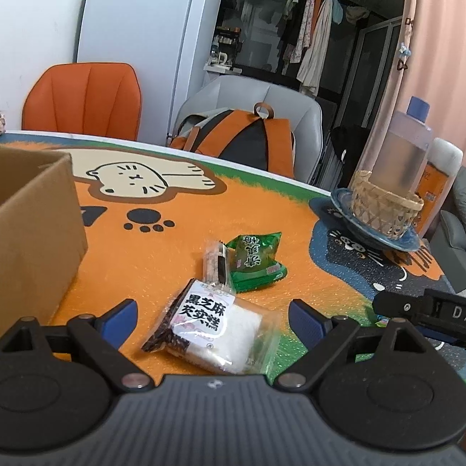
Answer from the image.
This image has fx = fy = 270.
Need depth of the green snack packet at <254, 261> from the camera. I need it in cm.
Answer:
I'd estimate 21.5 cm.
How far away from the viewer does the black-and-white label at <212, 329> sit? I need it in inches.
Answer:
Estimated at 6.0 in.
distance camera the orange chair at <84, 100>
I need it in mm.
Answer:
845 mm from the camera.
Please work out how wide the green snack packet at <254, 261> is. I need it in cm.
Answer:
Approximately 3.8 cm.
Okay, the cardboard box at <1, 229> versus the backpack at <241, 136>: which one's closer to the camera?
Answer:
The cardboard box is nearer.
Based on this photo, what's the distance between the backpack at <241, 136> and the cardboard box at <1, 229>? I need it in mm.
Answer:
Somewhere around 681 mm.
